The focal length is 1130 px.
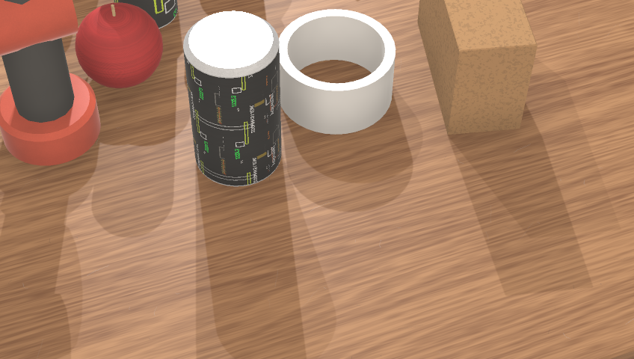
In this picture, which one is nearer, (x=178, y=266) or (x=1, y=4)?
(x=1, y=4)

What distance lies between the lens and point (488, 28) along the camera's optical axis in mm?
833

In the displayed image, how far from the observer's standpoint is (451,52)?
84.6cm

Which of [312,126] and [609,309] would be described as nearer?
[609,309]

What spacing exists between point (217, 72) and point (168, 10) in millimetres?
213

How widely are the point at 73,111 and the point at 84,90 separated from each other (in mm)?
24

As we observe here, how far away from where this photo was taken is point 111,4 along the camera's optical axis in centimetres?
89.3

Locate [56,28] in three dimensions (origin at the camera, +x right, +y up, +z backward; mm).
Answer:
(-179, 104, -776)

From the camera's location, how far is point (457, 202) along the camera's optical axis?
842 mm

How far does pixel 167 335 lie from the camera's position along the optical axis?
76.5cm

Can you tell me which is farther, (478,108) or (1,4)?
(478,108)

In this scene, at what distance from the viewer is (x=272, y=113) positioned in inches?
31.75

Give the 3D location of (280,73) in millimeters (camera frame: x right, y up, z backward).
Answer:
(-28, 82, -876)

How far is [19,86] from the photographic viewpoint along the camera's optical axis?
81.6cm

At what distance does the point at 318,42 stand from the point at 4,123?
10.08 inches

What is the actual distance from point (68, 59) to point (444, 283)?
0.37 meters

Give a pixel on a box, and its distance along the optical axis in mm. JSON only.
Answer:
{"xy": [478, 61], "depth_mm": 828}

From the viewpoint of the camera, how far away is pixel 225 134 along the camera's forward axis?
2.632ft
